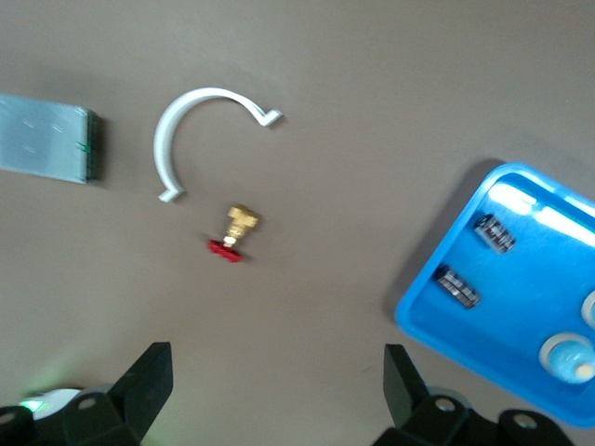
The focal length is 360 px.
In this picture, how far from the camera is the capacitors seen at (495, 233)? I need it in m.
0.45
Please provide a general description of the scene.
Several objects are spread over a plain grey-brown surface, including a white curved piece, a small brass-coloured fitting with a red part, and a pale bluish box-like object at the left edge. A blue tray at the right holds two small dark cylinders and round white and light blue items. Two black gripper fingers are visible along the lower edge.
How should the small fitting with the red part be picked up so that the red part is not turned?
Grip it by the brass-coloured body.
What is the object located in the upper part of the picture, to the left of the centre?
It is a white, curved, C-shaped piece with small feet at its ends.
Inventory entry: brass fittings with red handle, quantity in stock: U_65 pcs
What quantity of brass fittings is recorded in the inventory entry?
U_65 pcs
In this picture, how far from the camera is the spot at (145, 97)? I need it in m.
0.49
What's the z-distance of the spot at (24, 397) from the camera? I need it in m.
0.61
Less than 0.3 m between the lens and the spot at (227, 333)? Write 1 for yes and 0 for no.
0
